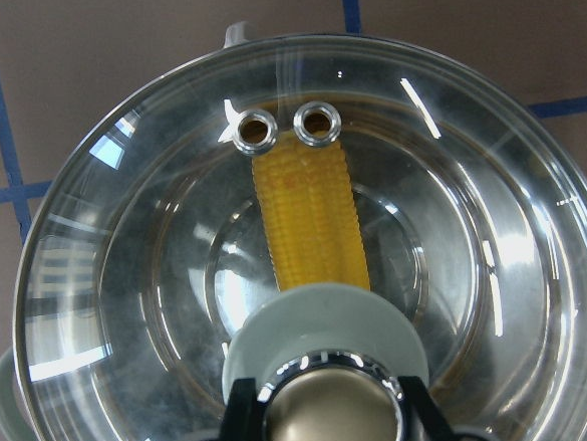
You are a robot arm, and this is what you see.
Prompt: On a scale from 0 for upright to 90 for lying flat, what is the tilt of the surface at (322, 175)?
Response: Around 77°.

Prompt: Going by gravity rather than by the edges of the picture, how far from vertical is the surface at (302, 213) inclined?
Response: Around 80°.

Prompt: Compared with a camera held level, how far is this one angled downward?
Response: Around 81°.

